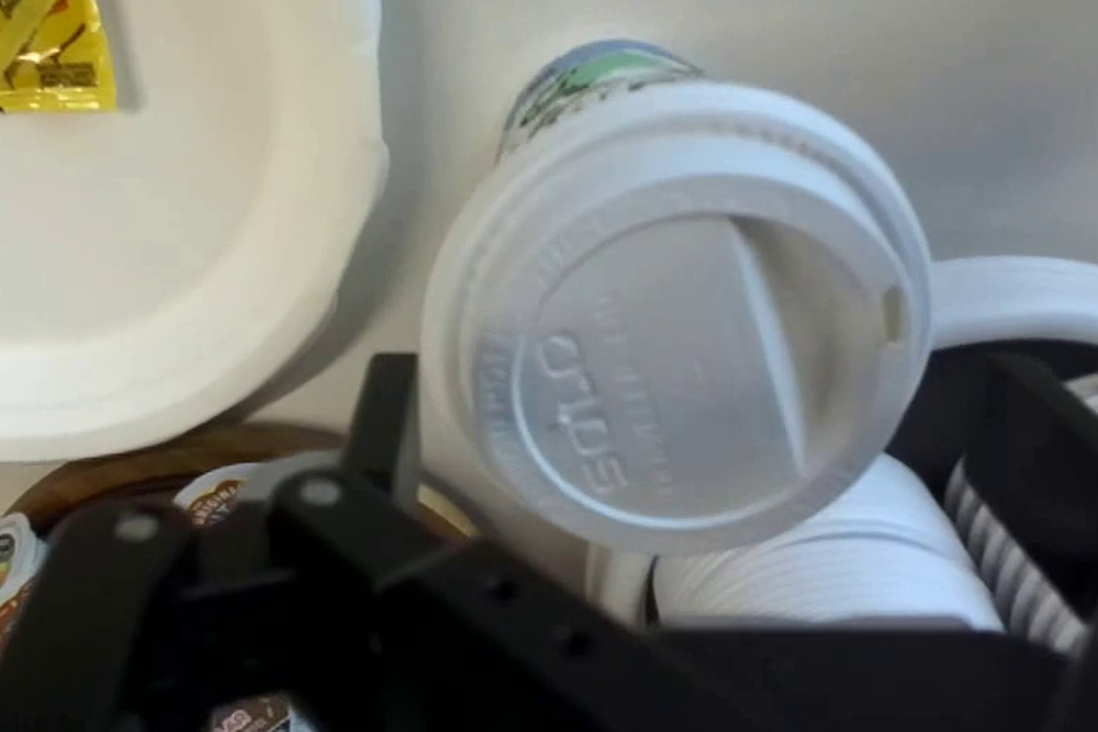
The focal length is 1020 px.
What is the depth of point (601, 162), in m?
0.15
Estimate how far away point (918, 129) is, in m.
0.28
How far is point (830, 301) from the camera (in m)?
0.17
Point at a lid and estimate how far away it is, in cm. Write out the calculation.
Position in the image: (676, 349)
Edge pixels: (482, 458), (889, 175)
Size in pixels = √((889 − 482)² + (458 − 175)²) = 496 px
Real size ≈ 8.1 cm
Depth = focal length × real size ÷ size in pixels = 1020 × 8.1 ÷ 496 = 16.7 cm
